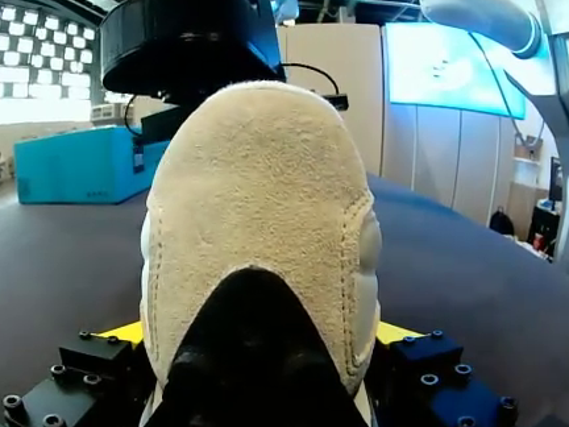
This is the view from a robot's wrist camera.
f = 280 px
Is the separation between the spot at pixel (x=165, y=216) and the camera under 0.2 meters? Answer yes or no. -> yes
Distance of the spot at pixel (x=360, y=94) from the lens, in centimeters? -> 206.4 centimeters
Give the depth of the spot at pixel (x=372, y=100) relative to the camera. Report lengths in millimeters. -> 2063 millimeters
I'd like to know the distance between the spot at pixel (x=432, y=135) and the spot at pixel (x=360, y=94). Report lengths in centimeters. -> 76.2 centimeters
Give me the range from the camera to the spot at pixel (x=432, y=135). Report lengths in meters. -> 2.170 meters
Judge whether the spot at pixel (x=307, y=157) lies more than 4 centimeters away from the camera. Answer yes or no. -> yes
